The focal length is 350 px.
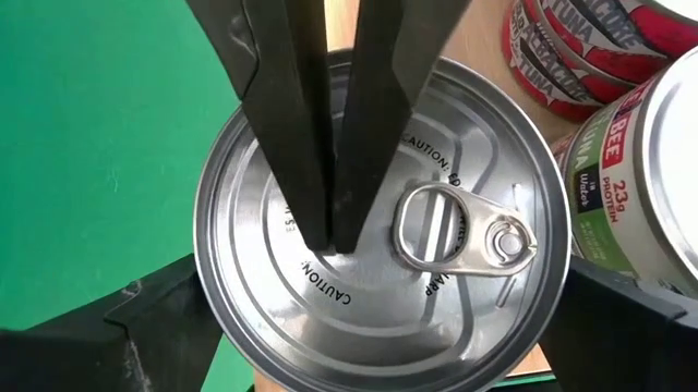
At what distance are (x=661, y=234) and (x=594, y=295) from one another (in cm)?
2.8

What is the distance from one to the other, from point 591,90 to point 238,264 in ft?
0.469

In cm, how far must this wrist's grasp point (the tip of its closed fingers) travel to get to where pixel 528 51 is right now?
11.4

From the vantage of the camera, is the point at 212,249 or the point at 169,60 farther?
the point at 169,60

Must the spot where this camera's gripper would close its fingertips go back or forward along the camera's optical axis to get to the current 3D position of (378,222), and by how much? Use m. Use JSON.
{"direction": "back", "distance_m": 0.024}

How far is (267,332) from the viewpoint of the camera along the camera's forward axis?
0.268 ft

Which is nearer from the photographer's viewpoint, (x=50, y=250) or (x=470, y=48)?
(x=470, y=48)

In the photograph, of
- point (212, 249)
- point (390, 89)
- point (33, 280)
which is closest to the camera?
point (390, 89)

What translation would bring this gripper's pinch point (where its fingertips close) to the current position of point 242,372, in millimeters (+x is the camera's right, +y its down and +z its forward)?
(-90, 116, 159)

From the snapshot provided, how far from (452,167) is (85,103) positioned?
35.4 centimetres

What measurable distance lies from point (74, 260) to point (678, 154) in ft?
1.204

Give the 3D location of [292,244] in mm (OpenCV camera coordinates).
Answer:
(-13, 12, 86)

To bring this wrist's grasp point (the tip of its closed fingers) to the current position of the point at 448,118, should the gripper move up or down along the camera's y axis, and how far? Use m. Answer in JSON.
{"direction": "up", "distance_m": 0.038}

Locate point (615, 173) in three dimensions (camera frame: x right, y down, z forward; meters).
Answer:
(0.072, -0.006, 0.094)

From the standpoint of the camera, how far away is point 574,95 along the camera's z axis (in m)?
0.144

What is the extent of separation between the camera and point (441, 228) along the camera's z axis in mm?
82

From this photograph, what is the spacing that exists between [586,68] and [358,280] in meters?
0.120

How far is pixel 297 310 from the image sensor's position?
3.29 inches

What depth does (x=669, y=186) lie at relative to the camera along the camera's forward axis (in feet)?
0.285

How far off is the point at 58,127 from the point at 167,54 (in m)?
0.114

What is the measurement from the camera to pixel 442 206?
8.3 cm

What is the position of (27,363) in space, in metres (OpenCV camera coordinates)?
(-0.038, 0.020, 0.041)

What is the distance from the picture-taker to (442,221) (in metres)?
0.082

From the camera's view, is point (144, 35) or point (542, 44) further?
point (144, 35)

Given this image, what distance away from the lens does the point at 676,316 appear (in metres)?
0.061

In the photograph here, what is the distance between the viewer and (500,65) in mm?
169

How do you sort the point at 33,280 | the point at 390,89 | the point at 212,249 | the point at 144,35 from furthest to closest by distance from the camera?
the point at 144,35
the point at 33,280
the point at 212,249
the point at 390,89
